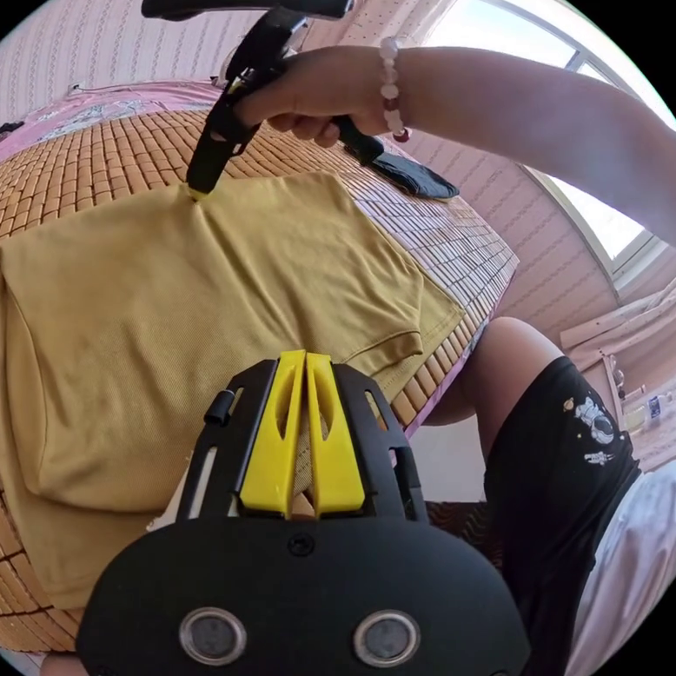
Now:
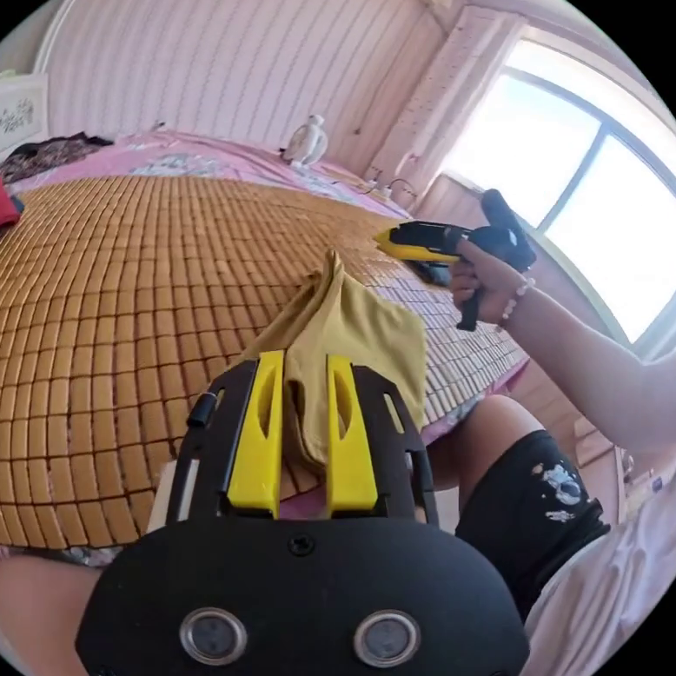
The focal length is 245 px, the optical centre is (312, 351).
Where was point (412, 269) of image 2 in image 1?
[388, 180]
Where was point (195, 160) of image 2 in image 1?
[113, 106]
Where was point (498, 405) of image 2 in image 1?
[509, 330]
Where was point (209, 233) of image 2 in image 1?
[129, 171]
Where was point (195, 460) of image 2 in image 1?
on the gripper
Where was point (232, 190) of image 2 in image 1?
[156, 122]
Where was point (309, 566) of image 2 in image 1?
on the gripper
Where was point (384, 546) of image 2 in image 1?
on the gripper
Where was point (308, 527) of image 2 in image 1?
on the gripper
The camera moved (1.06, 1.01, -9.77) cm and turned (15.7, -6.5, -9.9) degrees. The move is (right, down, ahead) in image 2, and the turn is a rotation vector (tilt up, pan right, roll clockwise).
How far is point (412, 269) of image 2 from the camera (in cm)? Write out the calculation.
In image 1: (388, 180)
Lens distortion: too large to triangulate
Depth ≈ 66.8 cm
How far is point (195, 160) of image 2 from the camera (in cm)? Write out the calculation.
In image 1: (113, 106)
Lens distortion: too large to triangulate
Depth ≈ 72.5 cm
